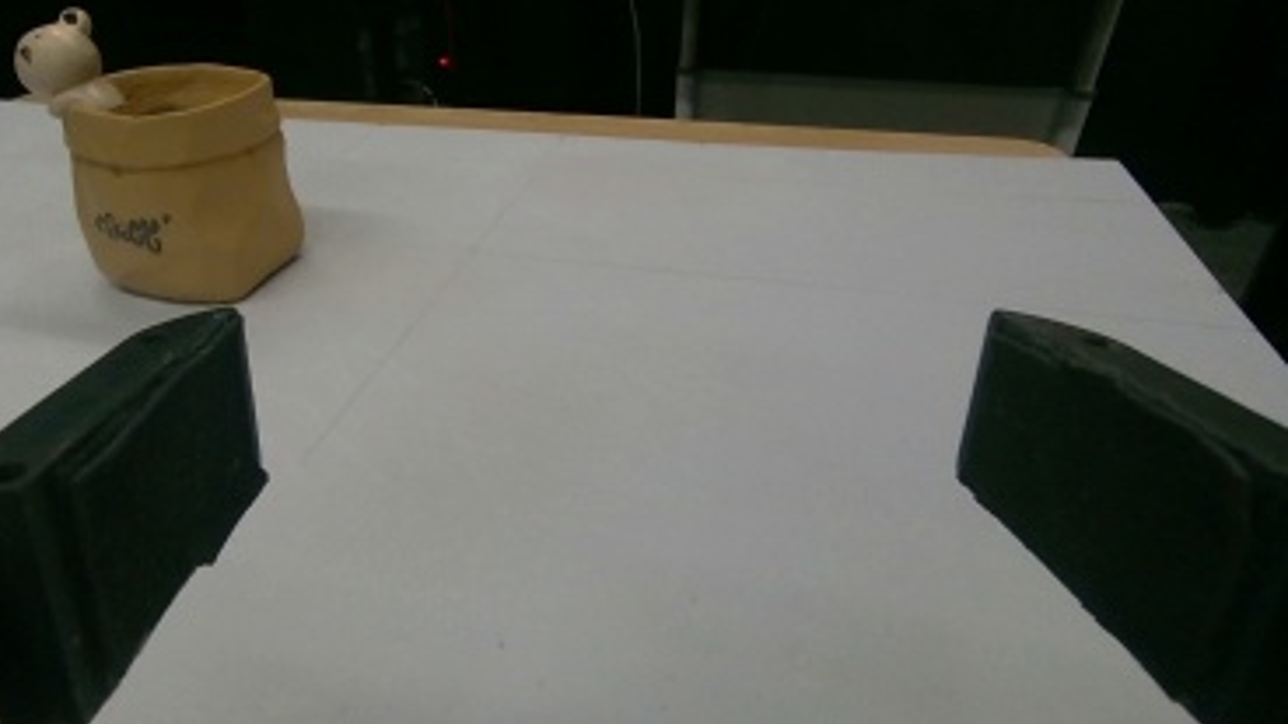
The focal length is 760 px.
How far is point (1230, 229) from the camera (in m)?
1.541
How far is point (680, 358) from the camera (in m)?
0.258
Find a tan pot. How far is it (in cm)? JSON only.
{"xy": [187, 204], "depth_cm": 27.6}
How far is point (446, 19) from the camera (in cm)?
201.3
